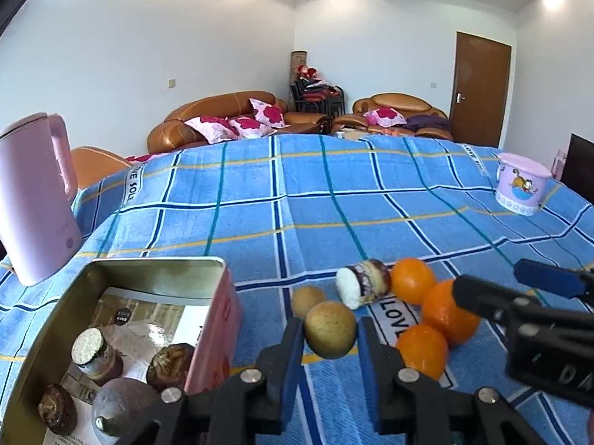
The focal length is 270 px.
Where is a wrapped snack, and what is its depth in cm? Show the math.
Position in the image: (364, 283)
Endpoints: (338, 292), (389, 275)
Apparent size = √((389 - 338)² + (292 - 275)²) = 54 px
Actual size ≈ 4.1 cm
Distance from the camera = focal length · actual size / apparent size = 270 · 4.1 / 54 = 20.5 cm
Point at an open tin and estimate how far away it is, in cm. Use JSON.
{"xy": [120, 265], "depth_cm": 17.5}
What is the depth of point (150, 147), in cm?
183.5
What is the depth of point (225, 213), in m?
0.317
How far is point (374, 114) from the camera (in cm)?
303.8
